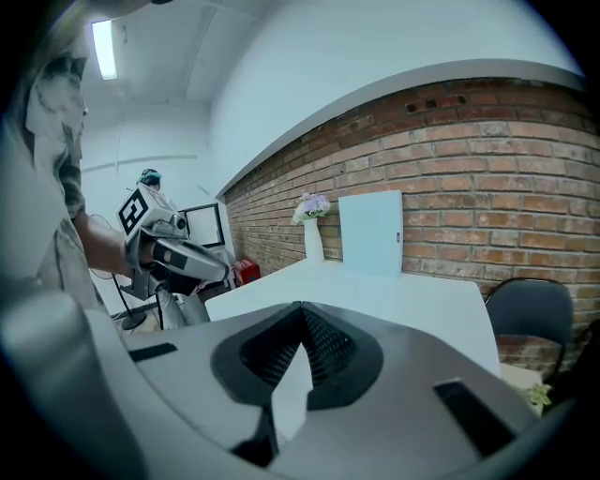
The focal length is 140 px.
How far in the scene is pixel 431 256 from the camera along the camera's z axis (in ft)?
1.36

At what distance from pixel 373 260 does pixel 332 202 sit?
33.9 centimetres

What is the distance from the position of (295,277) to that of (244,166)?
939 millimetres

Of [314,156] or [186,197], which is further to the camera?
[186,197]

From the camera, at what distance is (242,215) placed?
1.60m

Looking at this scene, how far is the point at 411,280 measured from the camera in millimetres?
439

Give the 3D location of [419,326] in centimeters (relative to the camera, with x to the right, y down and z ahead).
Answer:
(28.3, 22.2, 24.8)

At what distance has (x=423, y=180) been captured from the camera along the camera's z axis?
15.48 inches

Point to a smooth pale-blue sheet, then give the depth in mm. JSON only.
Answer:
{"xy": [370, 232], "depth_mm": 519}

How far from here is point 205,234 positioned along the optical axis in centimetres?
138.5

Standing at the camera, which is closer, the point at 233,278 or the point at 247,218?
the point at 247,218

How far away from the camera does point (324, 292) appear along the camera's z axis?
1.595 feet

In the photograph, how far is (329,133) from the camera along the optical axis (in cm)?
61.4

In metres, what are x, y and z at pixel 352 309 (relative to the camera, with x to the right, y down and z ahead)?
(0.148, 0.218, 0.372)

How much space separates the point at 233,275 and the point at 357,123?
1.95 meters

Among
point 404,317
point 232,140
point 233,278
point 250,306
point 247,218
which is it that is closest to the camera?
point 404,317

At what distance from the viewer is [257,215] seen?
1.31 meters

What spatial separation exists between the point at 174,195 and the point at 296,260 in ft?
7.04
